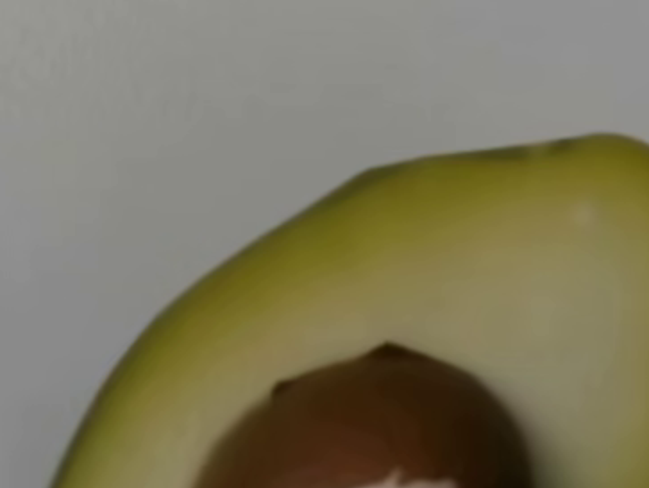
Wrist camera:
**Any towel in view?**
no

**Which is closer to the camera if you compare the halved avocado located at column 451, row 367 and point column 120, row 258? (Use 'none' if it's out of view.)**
the halved avocado located at column 451, row 367

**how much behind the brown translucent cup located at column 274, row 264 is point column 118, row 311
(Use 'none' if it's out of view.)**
none

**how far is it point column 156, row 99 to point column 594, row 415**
2.6in

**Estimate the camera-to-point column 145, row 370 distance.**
4.8in

